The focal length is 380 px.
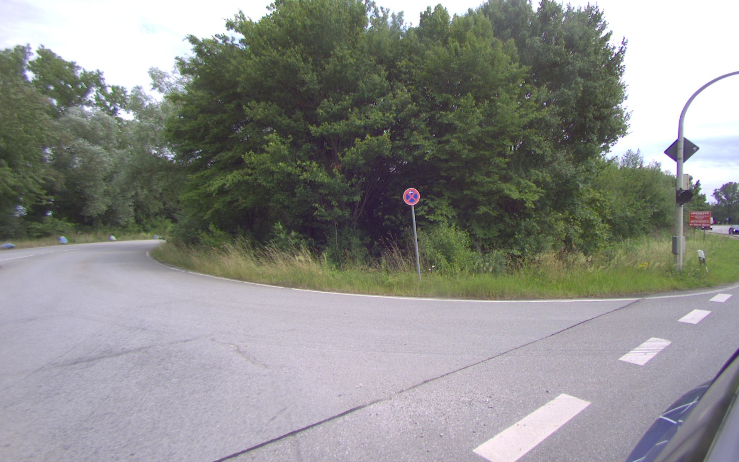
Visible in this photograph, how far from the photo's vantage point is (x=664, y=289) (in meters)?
9.56

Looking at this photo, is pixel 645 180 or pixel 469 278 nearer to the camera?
pixel 469 278

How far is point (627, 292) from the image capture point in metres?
9.14

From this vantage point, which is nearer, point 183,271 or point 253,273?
point 253,273

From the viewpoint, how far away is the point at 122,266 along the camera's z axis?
15224 millimetres

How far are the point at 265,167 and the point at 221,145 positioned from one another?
5.45m

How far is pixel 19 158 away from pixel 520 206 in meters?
31.8

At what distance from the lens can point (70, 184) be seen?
38274 millimetres

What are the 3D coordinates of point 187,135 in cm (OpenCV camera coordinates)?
(-799, -404, 1663)

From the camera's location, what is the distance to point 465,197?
49.7 feet

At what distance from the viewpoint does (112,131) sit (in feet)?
131

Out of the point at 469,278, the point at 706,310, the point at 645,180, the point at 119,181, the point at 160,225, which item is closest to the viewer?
the point at 706,310

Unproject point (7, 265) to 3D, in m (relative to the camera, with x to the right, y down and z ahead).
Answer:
(-14.72, 1.34, 15.39)

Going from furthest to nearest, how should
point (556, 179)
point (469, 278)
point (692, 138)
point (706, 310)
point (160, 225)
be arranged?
point (160, 225), point (556, 179), point (692, 138), point (469, 278), point (706, 310)

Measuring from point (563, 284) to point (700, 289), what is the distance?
359cm

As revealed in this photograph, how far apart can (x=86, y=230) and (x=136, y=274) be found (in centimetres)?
3656

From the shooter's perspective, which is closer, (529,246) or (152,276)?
(152,276)

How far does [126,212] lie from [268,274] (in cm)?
4412

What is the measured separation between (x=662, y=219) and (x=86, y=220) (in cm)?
5799

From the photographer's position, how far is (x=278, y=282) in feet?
33.8

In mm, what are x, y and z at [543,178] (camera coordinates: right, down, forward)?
(5815, -1693, 12894)

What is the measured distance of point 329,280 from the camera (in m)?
9.86

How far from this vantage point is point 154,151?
27604 mm
